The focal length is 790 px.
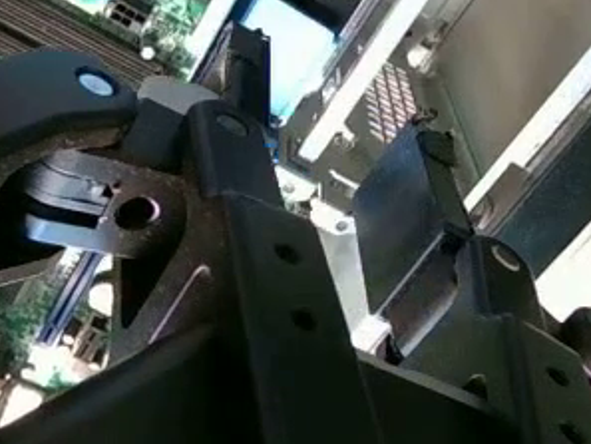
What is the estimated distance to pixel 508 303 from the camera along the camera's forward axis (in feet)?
0.373

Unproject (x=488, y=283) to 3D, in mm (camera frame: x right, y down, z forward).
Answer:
(28, 9, 115)

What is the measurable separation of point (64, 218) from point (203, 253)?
0.023 metres

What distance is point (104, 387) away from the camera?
0.237 ft

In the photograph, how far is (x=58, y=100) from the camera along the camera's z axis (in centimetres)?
9.8

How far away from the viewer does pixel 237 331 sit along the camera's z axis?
0.256ft

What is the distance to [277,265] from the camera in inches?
3.39

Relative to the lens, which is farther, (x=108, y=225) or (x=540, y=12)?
(x=540, y=12)

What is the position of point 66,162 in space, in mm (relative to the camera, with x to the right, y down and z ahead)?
(-29, -8, 100)

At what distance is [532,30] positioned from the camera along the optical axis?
0.859 feet

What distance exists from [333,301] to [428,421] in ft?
0.054

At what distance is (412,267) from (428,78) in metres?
0.220

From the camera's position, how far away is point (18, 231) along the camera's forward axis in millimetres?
102

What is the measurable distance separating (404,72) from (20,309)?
234mm

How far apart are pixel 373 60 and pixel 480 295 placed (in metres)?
0.094

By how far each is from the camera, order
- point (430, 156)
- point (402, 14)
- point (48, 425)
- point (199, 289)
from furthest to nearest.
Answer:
point (402, 14), point (430, 156), point (199, 289), point (48, 425)

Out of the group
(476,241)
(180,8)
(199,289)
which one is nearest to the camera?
(199,289)

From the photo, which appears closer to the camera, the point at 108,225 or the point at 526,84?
the point at 108,225

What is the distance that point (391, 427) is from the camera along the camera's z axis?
83 millimetres

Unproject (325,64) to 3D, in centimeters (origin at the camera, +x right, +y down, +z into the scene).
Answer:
(0.7, -3.8, 18.9)

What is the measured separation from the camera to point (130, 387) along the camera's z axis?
7.3 centimetres

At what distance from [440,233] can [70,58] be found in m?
0.063
